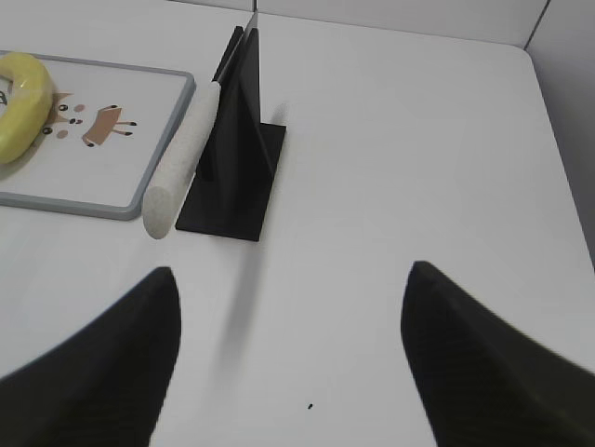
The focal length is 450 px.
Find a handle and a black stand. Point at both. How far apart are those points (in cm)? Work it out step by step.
Handle: pixel (172, 177), depth ≈ 26.3 cm
Black stand: pixel (226, 202), depth ≈ 40.3 cm
Gap in the image plane ≈ 1.6 cm
Depth gap = 40.3 − 26.3 = 14.0 cm
Distance = √(gap in the image plane² + depth gap²) = √(1.6² + 14.0²) = 14.1 cm
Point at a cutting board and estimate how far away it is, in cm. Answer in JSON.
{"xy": [116, 114], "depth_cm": 50.8}
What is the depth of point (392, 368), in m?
0.354
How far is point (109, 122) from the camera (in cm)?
49.9
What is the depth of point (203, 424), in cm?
32.2
